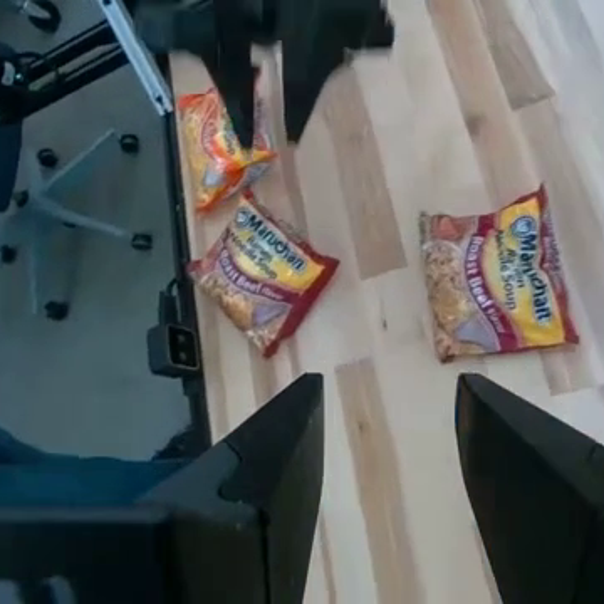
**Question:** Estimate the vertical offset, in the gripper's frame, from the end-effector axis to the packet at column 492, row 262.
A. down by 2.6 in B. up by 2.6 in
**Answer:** A

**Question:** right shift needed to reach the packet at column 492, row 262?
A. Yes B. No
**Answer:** A

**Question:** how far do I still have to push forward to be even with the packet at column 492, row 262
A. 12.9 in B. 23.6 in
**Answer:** A

